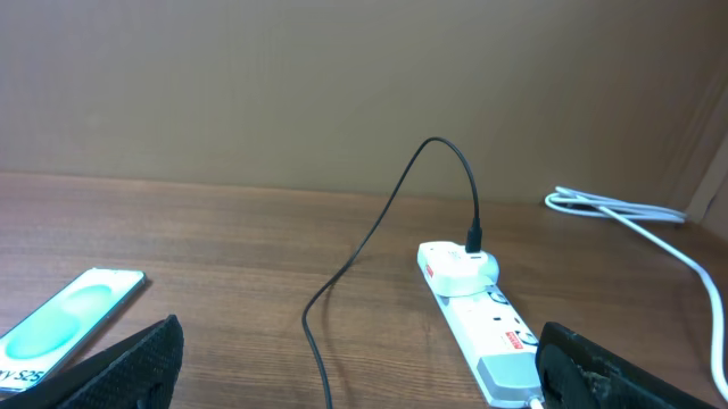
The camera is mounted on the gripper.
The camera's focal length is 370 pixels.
EE-frame vertical error the phone: Down by 16 cm
measured depth of the phone: 30 cm
TCP lateral offset to the phone: Left by 26 cm
